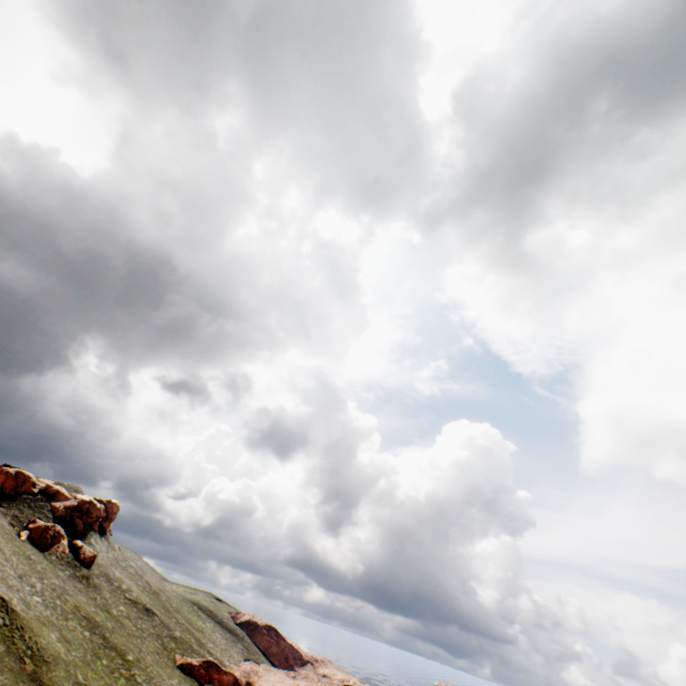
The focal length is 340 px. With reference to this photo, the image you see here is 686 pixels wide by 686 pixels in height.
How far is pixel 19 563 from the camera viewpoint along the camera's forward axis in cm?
4834

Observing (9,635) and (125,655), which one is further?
(125,655)

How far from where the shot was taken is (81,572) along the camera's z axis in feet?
193

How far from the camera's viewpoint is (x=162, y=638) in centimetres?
6169

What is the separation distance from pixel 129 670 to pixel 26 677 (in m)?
20.5

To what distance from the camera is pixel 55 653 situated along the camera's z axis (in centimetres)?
3522

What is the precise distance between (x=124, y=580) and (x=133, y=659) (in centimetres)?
2565

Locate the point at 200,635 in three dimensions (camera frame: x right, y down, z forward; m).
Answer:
(-31.62, 65.04, 76.38)

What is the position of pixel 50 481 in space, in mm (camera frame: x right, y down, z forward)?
(-60887, 28935, 71500)

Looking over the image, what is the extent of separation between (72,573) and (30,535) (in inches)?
382

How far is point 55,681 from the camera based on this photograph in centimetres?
3256

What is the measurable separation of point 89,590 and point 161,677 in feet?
62.5

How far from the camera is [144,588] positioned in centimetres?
7481

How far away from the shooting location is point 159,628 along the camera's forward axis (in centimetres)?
6378

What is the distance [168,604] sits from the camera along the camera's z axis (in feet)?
260

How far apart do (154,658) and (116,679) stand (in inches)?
574

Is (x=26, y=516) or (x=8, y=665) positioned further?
(x=26, y=516)

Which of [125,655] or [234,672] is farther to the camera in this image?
[234,672]

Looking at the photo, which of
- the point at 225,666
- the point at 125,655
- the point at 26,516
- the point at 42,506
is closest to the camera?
the point at 125,655

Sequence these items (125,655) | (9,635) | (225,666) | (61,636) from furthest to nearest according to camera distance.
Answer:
(225,666) > (125,655) > (61,636) > (9,635)

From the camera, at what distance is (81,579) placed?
190 feet

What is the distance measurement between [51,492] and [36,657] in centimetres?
4650

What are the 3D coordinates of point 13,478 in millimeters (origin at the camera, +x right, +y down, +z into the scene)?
(-62041, 25522, 64562)
